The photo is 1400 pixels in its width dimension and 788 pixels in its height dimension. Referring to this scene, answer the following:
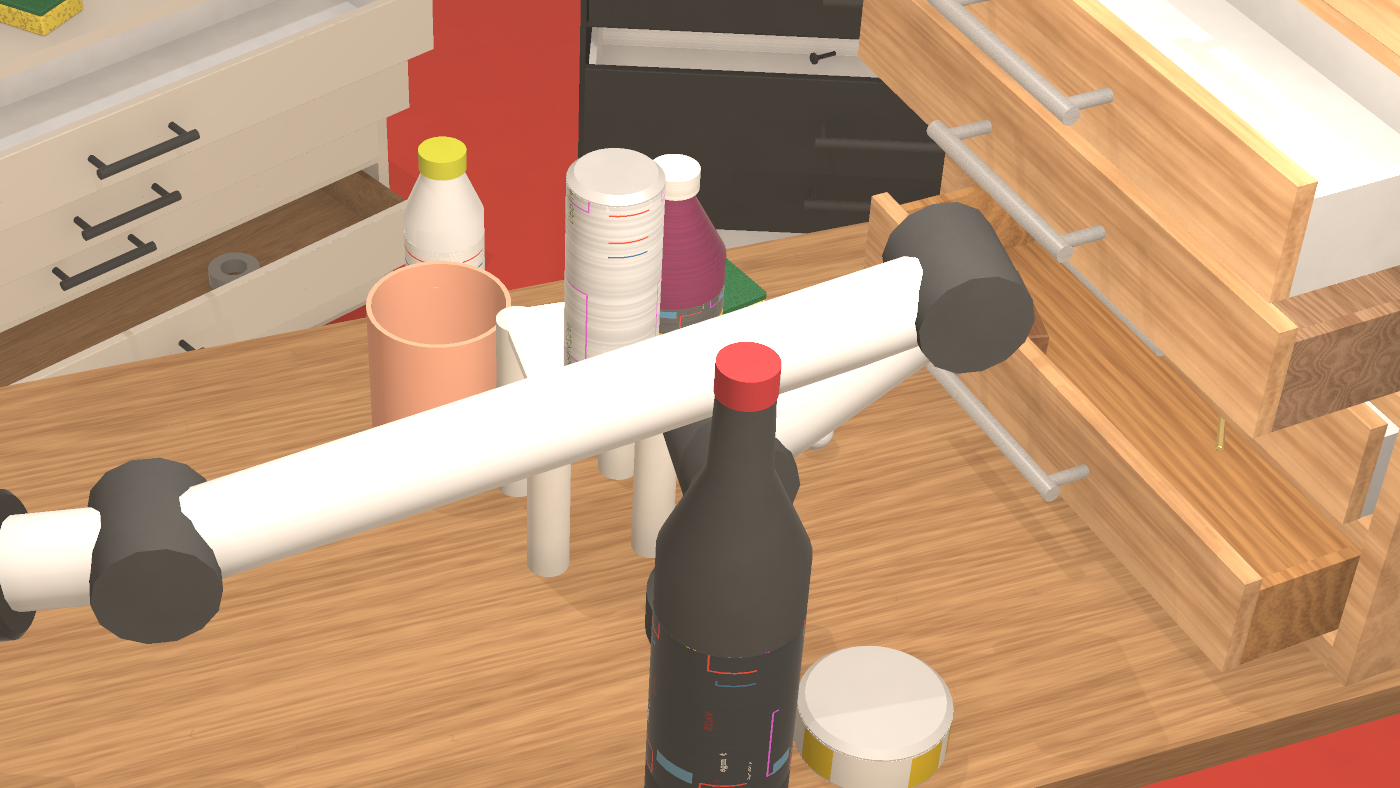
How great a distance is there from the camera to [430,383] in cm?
137.9

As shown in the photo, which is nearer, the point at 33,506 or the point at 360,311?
the point at 33,506

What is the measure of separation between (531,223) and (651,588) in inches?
70.27

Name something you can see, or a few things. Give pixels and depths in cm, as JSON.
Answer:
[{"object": "bottle", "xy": [730, 600], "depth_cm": 110.0}]

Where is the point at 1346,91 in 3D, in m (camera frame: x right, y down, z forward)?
(0.356, -0.167, 1.289)

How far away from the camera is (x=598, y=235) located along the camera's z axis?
1.238m

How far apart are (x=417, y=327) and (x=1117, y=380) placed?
1.482ft

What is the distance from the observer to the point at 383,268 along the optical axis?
2.765 m

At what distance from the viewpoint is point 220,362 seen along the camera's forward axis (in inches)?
59.81

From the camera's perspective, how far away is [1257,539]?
1403 millimetres

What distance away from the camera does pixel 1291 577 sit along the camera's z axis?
1297mm

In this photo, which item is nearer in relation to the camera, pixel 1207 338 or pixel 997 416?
pixel 1207 338

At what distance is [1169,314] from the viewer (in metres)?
1.233

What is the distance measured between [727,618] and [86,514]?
0.318m

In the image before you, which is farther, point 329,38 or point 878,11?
point 329,38

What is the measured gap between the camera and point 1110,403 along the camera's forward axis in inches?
58.98

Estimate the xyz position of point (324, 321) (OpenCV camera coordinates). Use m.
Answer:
(-0.461, -0.089, 2.876)

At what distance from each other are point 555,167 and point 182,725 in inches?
77.31
